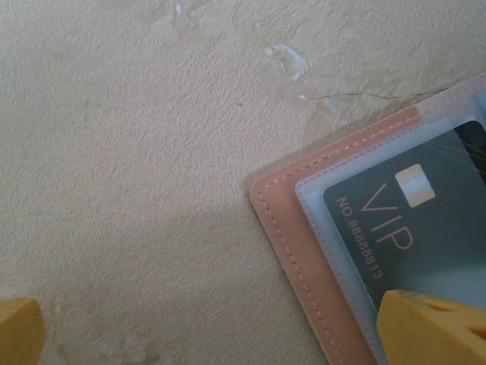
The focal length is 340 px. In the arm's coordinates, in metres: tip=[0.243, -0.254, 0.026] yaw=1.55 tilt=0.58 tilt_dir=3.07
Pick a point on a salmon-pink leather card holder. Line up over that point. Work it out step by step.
Salmon-pink leather card holder: pixel (326, 239)
Spot straight below the gripper: (205, 300)
Gap right in the image ≈ 0.035 m
Gap up in the image ≈ 0.020 m
Image right, in the arm's axes = (cos(yaw), sin(yaw)) = (cos(1.55), sin(1.55)) = (0.021, 1.000)
Image up, in the arm's axes = (-sin(yaw), cos(yaw)) = (-1.000, 0.021)
Move = gap right × image right + gap up × image up = 0.035 × (0.021, 1.000) + 0.020 × (-1.000, 0.021) = (-0.019, 0.035) m
Target = tip + move = (0.243, -0.254) + (-0.019, 0.035) = (0.224, -0.219) m
Length of the move = √((-0.019)² + 0.035²) = 0.040 m
Lined up before the move (within 0.02 m)? 0.040 ≥ 0.02, so no
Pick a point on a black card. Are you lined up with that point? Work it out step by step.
Black card: pixel (409, 215)
Spot straight below the gripper: (205, 300)
Gap right in the image ≈ 0.058 m
Gap up in the image ≈ 0.026 m
Image right, in the arm's axes = (cos(yaw), sin(yaw)) = (cos(1.55), sin(1.55)) = (0.021, 1.000)
Image up, in the arm's axes = (-sin(yaw), cos(yaw)) = (-1.000, 0.021)
Move = gap right × image right + gap up × image up = 0.058 × (0.021, 1.000) + 0.026 × (-1.000, 0.021) = (-0.025, 0.059) m
Target = tip + move = (0.243, -0.254) + (-0.025, 0.059) = (0.218, -0.195) m
Length of the move = √((-0.025)² + 0.059²) = 0.064 m
Lined up (within 0.02 m)? 0.064 ≥ 0.02, so no
